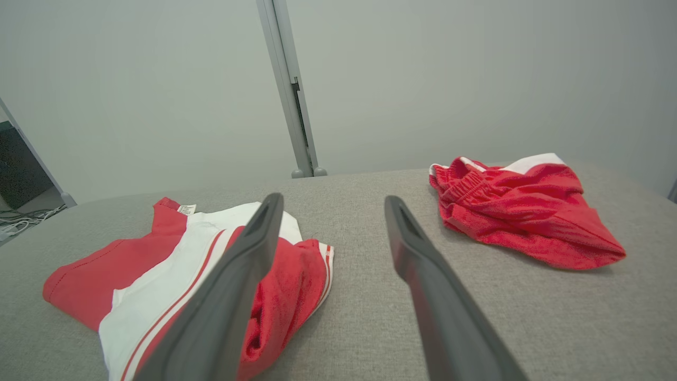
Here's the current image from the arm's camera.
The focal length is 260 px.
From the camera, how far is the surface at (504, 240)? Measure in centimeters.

23.7 cm

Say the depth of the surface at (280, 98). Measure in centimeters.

68.3 cm

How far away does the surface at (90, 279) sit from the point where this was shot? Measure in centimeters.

26.0 cm

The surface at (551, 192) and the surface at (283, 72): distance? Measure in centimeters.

60.5 cm

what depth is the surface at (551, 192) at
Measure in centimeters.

26.4 cm

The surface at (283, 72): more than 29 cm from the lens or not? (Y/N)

Y

